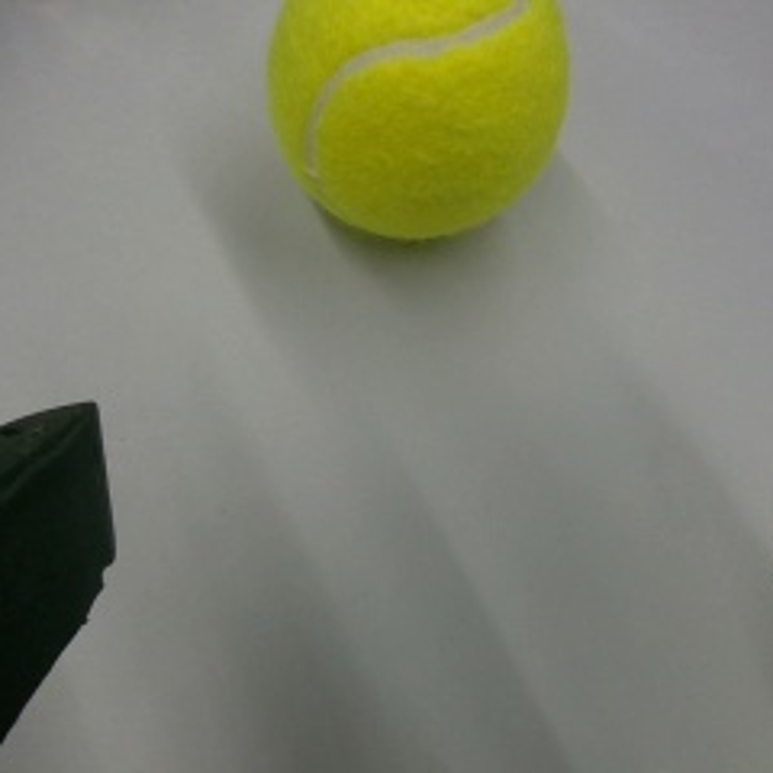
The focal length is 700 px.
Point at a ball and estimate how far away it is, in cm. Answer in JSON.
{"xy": [420, 111], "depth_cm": 12.8}
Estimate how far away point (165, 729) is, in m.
0.13
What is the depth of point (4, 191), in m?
0.17
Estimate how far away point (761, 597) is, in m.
0.15
